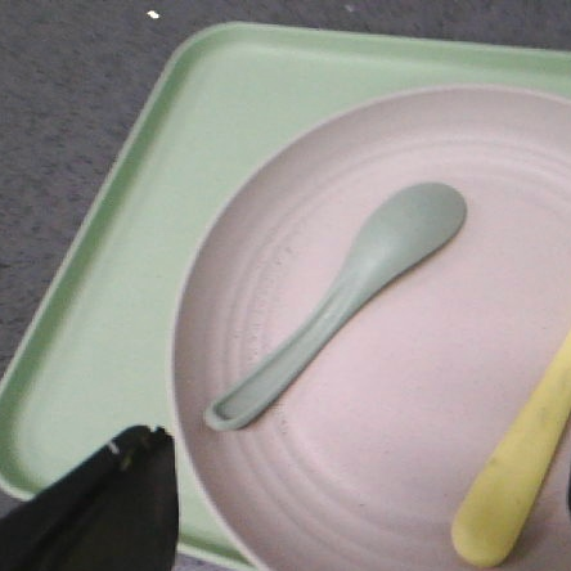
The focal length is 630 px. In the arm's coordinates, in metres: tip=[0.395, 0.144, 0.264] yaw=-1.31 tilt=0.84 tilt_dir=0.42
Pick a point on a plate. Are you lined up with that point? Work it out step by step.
Plate: at (338, 491)
Spot straight below the gripper: (439, 540)
Error right in the picture ≈ -0.037 m
Error up in the picture ≈ 0.019 m
Picture right, in the arm's axes = (cos(yaw), sin(yaw)) = (cos(-1.31), sin(-1.31)) = (0.258, -0.966)
Picture up, in the arm's axes = (-sin(yaw), cos(yaw)) = (0.966, 0.258)
Move = error right · picture right + error up · picture up = -0.037 · (0.258, -0.966) + 0.019 · (0.966, 0.258) = (0.009, 0.041) m
Goal = tip + move = (0.395, 0.144) + (0.009, 0.041) = (0.404, 0.185) m
Distance to move = √(0.009² + 0.041²) = 0.042 m
Lined up (within 0.02 m)? 0.042 ≥ 0.02, so no
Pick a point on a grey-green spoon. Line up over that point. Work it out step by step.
Grey-green spoon: at (421, 217)
Spot straight below the gripper: (439, 540)
Error right in the picture ≈ 0.003 m
Error up in the picture ≈ 0.133 m
Picture right, in the arm's axes = (cos(yaw), sin(yaw)) = (cos(-1.31), sin(-1.31)) = (0.258, -0.966)
Picture up, in the arm's axes = (-sin(yaw), cos(yaw)) = (0.966, 0.258)
Move = error right · picture right + error up · picture up = 0.003 · (0.258, -0.966) + 0.133 · (0.966, 0.258) = (0.129, 0.031) m
Goal = tip + move = (0.395, 0.144) + (0.129, 0.031) = (0.524, 0.175) m
Distance to move = √(0.129² + 0.031²) = 0.133 m
Lined up already (within 0.02 m)? 0.133 ≥ 0.02, so no
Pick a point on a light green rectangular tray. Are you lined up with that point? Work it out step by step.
Light green rectangular tray: at (244, 86)
Spot straight below the gripper: (439, 540)
Error right in the picture ≈ -0.090 m
Error up in the picture ≈ 0.240 m
Picture right, in the arm's axes = (cos(yaw), sin(yaw)) = (cos(-1.31), sin(-1.31)) = (0.258, -0.966)
Picture up, in the arm's axes = (-sin(yaw), cos(yaw)) = (0.966, 0.258)
Move = error right · picture right + error up · picture up = -0.090 · (0.258, -0.966) + 0.240 · (0.966, 0.258) = (0.209, 0.149) m
Goal = tip + move = (0.395, 0.144) + (0.209, 0.149) = (0.604, 0.293) m
Distance to move = √(0.209² + 0.149²) = 0.257 m
Lined up (within 0.02 m)? 0.257 ≥ 0.02, so no
